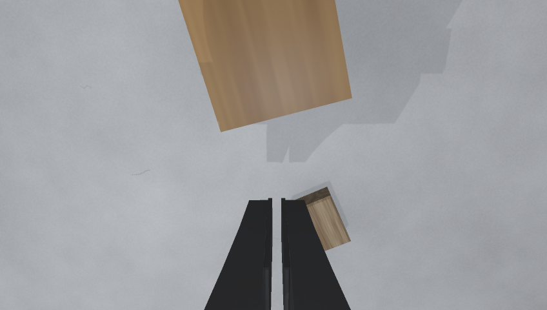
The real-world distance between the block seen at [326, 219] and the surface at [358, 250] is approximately 35 millimetres.
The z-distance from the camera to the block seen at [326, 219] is 129 millimetres.
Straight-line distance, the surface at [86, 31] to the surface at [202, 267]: 126 millimetres.
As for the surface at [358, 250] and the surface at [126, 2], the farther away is the surface at [358, 250].
